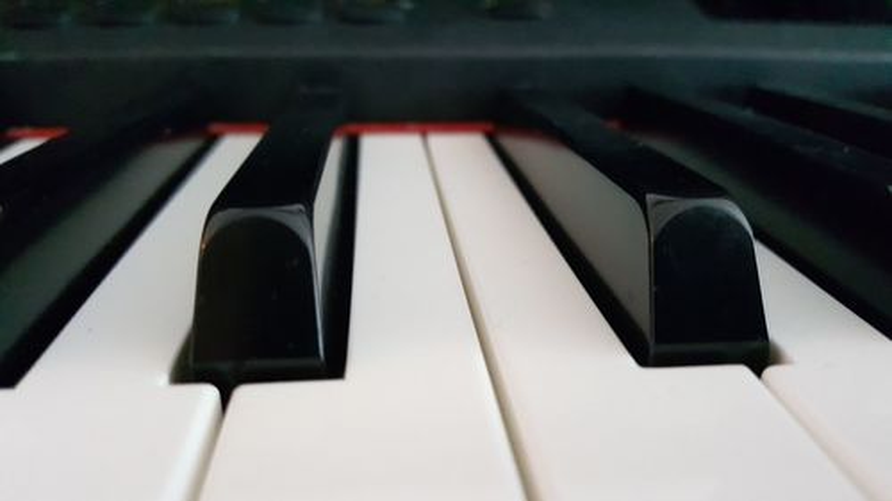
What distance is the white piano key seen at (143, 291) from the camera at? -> 16.9 cm
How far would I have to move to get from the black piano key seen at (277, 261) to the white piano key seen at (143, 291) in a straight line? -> 2.6 cm
